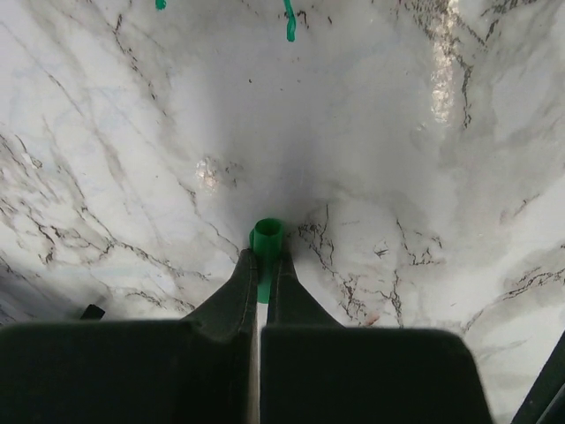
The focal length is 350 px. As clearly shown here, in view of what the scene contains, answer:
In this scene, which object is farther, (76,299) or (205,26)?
(76,299)

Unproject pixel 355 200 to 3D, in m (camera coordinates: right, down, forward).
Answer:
(0.026, -0.006, 0.128)

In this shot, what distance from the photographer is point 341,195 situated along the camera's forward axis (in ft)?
0.417

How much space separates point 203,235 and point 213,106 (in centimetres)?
5.8

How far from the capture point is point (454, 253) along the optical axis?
0.458 feet

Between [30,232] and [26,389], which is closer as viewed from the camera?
[26,389]

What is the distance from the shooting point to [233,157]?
121 mm

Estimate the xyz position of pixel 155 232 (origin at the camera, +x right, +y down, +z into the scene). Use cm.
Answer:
(-5.6, 0.7, 14.9)

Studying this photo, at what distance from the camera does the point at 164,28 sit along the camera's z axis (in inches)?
3.81

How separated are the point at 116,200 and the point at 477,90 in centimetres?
13.4

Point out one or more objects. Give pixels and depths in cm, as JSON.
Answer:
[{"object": "glossy white marble worktop", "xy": [441, 79], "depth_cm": 9.8}]

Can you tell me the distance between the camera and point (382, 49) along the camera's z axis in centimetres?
9.5

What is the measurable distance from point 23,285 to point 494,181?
229mm

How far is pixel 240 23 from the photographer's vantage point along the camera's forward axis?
9.4cm

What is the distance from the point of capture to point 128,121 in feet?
0.381

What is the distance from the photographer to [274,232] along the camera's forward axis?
0.134 m

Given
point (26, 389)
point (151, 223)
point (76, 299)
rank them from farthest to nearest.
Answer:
point (76, 299)
point (151, 223)
point (26, 389)

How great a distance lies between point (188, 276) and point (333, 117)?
0.103 m
